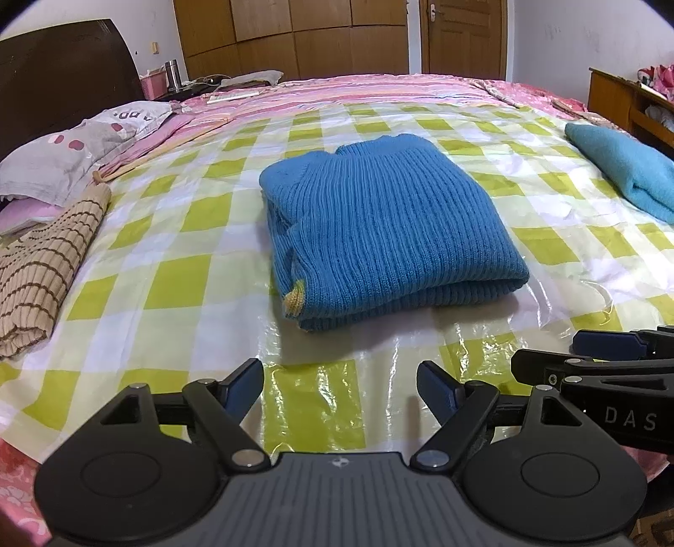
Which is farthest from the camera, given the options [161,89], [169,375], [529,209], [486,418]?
[161,89]

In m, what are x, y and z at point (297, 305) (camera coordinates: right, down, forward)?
(-0.023, 0.007, 0.169)

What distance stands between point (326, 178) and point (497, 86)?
1.188 m

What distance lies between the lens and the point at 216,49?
1.676m

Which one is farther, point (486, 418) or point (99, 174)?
point (99, 174)

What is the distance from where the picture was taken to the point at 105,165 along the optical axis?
496 mm

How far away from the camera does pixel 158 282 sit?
0.811ft

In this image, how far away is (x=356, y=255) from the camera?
18.7 centimetres

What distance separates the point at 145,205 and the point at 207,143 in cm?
24.7

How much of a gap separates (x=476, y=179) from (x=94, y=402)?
0.435 metres

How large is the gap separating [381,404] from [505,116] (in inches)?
27.31

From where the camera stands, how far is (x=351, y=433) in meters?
0.159

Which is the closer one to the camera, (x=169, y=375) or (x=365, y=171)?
(x=169, y=375)

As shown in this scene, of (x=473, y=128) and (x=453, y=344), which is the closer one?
(x=453, y=344)

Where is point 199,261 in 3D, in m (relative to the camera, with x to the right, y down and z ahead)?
(-0.127, -0.027, 0.262)

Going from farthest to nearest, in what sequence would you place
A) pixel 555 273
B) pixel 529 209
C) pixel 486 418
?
1. pixel 529 209
2. pixel 555 273
3. pixel 486 418

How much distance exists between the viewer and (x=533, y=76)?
77.92 inches

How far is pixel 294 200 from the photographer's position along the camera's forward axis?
0.220 m

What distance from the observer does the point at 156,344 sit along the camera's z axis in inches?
7.99

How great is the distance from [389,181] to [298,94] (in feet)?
2.776

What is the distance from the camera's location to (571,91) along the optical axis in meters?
1.590

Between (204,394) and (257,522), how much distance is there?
54mm

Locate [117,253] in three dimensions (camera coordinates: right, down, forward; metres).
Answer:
(-0.256, -0.044, 0.294)
